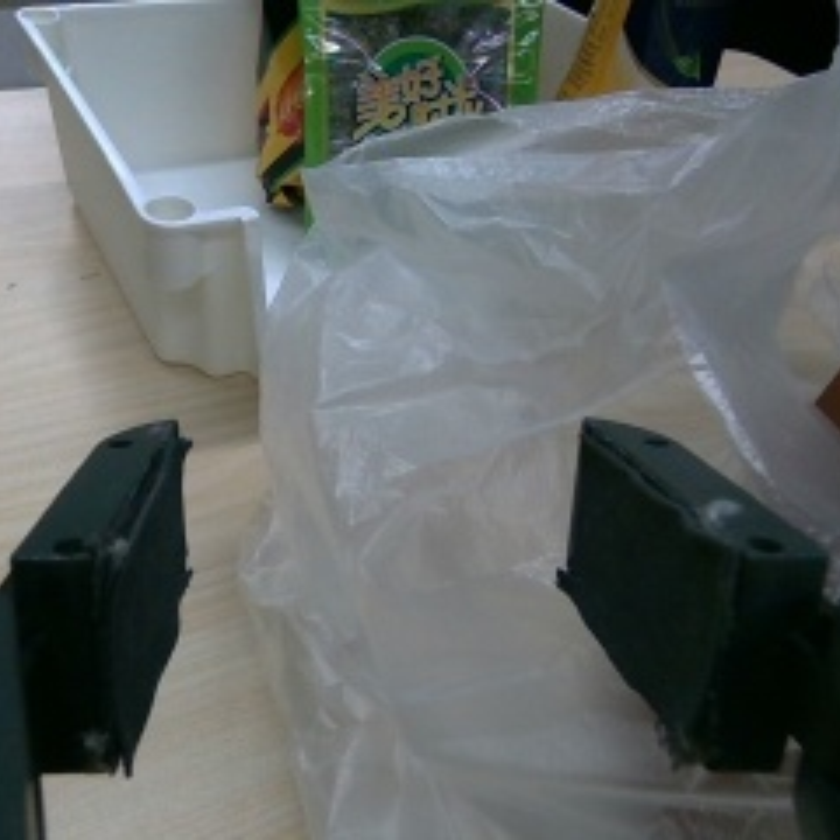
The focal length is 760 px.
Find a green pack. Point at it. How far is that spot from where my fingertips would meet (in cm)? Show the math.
Where the fingertips would meet: at (382, 470), depth ≈ 11.4 cm
Green pack: at (414, 61), depth ≈ 32.6 cm
Ahead = object depth − fingertip depth = 32.6 − 11.4 = 21.2 cm
Right of the fingertips ≈ 3.2 cm
Down from the fingertips ≈ -16.2 cm
Straight-line distance = √(ahead² + right² + down²) = √(21.2² + 3.2² + (-16.2)²) = 26.9 cm
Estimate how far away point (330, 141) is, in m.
0.329
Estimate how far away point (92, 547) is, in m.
0.071
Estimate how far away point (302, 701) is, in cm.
19.9
